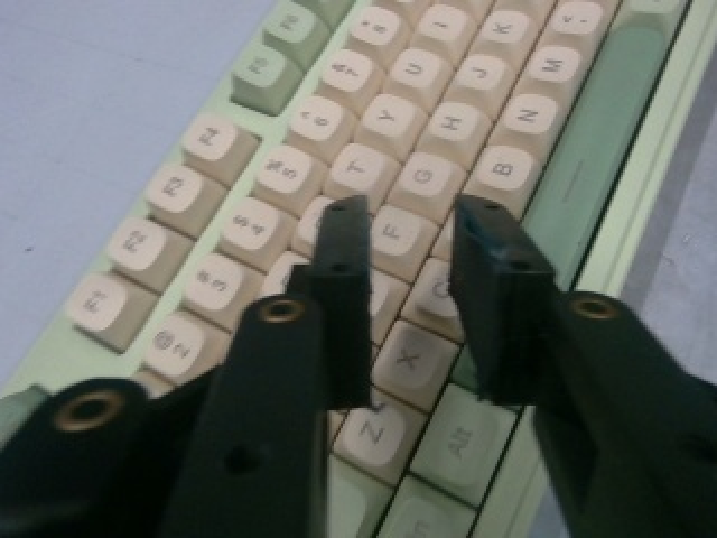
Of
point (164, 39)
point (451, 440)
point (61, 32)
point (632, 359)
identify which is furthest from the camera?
point (61, 32)

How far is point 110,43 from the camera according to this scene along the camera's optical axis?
243 mm

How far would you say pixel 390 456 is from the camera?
108 mm

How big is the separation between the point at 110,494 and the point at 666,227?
0.152 metres

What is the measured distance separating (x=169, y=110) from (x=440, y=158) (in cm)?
13.7

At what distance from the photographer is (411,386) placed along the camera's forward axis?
0.113m

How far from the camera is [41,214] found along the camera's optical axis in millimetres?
210

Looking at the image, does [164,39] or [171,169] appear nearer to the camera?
[171,169]

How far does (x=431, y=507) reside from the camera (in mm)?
103

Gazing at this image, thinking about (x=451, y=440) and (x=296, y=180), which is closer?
(x=451, y=440)

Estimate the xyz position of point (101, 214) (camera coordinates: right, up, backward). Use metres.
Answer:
(-0.103, 0.022, -0.201)

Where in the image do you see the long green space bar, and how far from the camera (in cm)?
[592,146], 12.6 cm

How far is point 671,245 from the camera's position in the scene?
13.8 cm

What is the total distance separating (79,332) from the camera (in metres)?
0.144

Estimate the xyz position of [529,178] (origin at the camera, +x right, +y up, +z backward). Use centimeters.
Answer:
(4.6, 2.4, -12.7)

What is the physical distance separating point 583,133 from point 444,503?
10.1 cm

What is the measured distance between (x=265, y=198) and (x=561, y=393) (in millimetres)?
99

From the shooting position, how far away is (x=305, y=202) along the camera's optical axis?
5.56 inches
